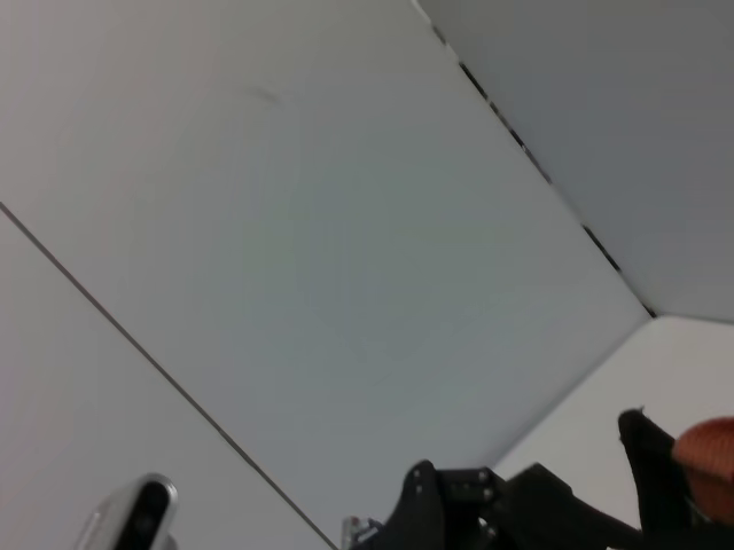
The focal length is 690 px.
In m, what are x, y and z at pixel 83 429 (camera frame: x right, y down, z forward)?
(-0.265, 0.139, 0.636)

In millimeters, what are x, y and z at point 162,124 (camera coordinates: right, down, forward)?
(-196, -141, 644)

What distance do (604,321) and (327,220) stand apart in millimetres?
320

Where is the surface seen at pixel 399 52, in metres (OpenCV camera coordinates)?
(0.025, -0.223, 0.692)

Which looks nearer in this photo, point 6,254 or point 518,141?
point 6,254

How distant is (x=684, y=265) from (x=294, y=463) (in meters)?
0.411

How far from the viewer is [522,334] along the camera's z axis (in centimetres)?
73.1

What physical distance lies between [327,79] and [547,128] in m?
0.217

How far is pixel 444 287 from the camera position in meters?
0.709

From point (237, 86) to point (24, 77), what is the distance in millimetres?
184

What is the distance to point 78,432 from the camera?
63.6 cm

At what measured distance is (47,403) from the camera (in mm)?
629

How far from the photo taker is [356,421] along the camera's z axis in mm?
693

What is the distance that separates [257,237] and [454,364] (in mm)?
239

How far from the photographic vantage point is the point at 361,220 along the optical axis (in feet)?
2.253

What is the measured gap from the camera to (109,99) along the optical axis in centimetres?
63.3

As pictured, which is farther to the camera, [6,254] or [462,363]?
[462,363]

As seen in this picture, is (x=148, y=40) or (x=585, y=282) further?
(x=585, y=282)

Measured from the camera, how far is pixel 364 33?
683mm

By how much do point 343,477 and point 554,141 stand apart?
389 millimetres

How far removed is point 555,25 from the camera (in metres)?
0.557
